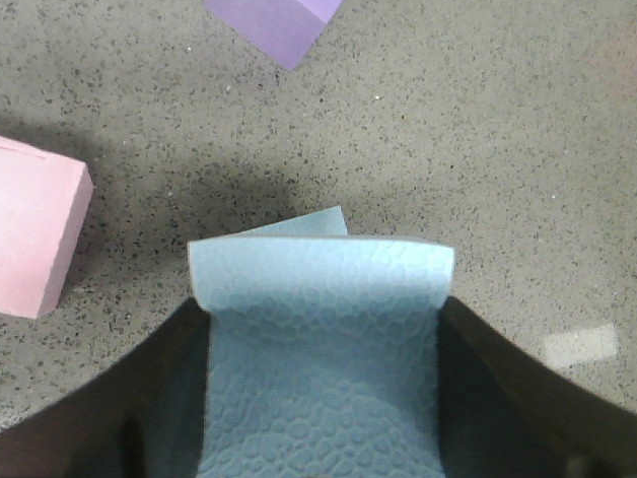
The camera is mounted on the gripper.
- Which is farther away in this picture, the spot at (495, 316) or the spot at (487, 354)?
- The more distant is the spot at (495, 316).
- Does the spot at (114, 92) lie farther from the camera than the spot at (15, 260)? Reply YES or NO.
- YES
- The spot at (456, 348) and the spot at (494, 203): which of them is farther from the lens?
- The spot at (494, 203) is the more distant one.
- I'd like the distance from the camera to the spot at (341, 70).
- 299 mm.
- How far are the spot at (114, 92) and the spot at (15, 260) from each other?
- I get 109 mm.
